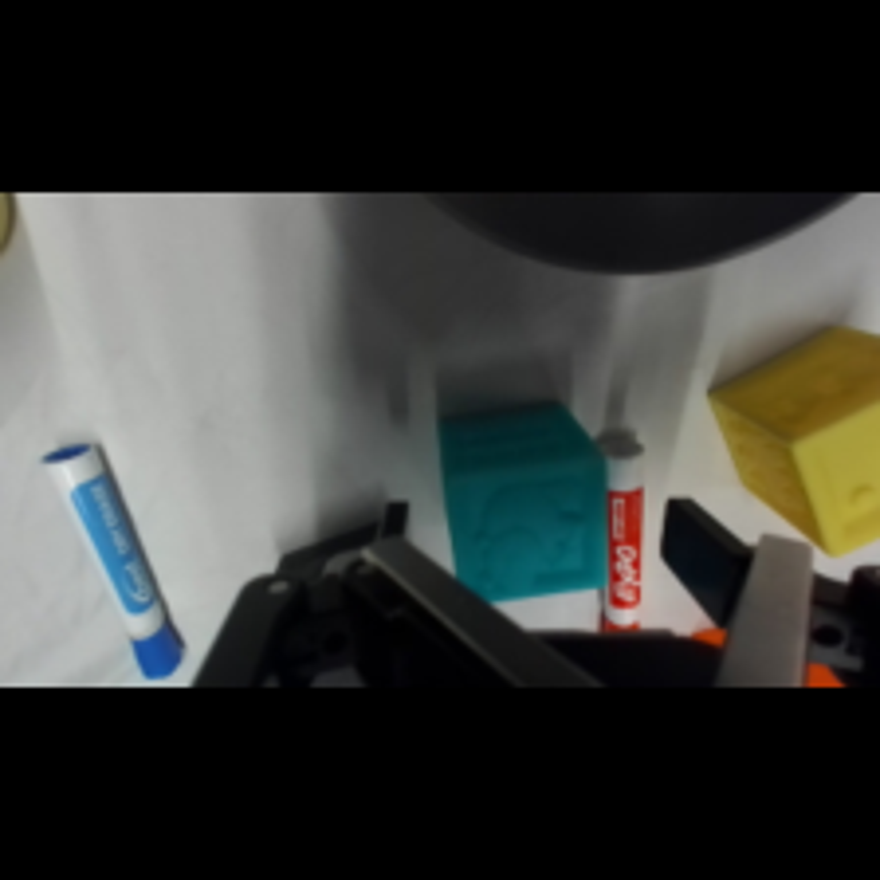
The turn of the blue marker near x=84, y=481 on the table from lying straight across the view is 84 degrees.
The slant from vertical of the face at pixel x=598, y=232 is 27 degrees.
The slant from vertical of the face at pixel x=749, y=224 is 22 degrees.
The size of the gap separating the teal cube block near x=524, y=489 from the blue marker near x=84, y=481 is 14.3 cm.
